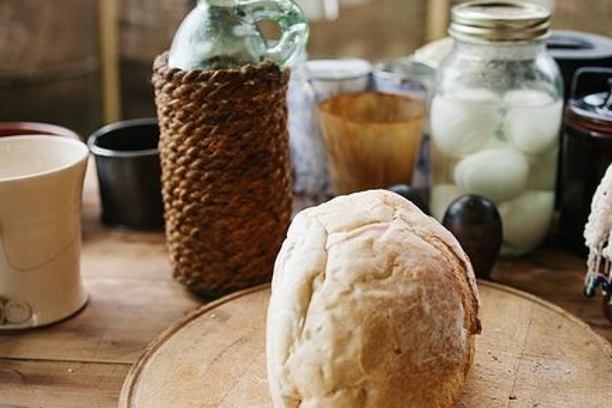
viewer distance to the woven wicker bottle cover at (x=222, y=172) (centimetres):
87
deeper of the loaf of bread and the tall glass jar at (x=498, y=120):
tall glass jar
the spot at pixel (x=142, y=384)-the black jar with lid at (x=611, y=131) closer to camera:
spot at pixel (x=142, y=384)
depth separation the spot at pixel (x=355, y=294) to the spot at pixel (x=524, y=90) (centimetres):
22
the spot at pixel (x=387, y=351) camera distance (centimetres):
72
Distance (the loaf of bread at (x=367, y=325), the woven wicker bottle cover at (x=222, y=172)) (centimetres):
21
